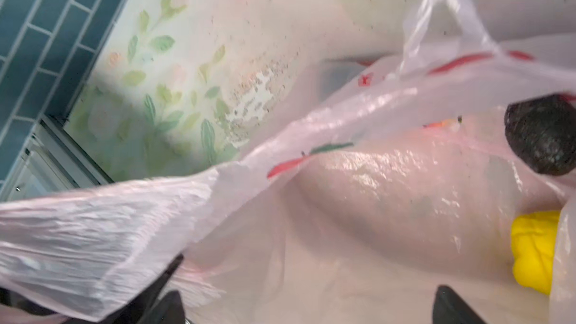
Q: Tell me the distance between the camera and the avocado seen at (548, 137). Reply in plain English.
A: That's 10.9 inches.
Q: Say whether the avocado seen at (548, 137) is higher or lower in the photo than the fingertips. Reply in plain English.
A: In the photo, the avocado seen at (548, 137) appears higher than the fingertips.
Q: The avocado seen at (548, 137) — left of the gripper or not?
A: no
